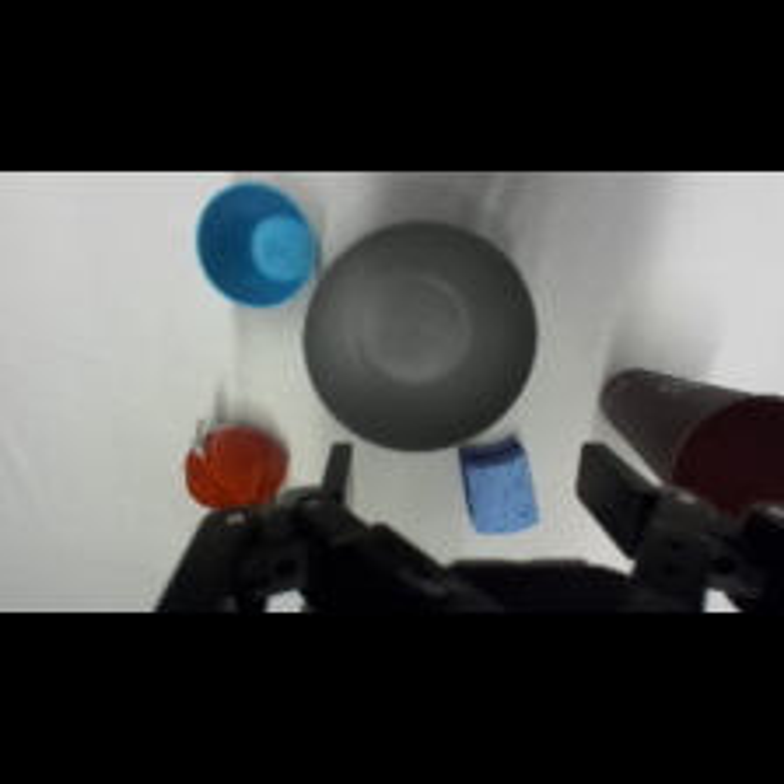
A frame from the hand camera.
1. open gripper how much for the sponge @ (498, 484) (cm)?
5.6
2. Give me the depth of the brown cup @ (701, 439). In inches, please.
13.2
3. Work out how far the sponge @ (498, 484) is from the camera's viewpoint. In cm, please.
37.8
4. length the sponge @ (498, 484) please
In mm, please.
80
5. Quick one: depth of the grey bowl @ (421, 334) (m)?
0.379
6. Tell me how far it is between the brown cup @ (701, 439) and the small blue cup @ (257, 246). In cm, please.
39.7
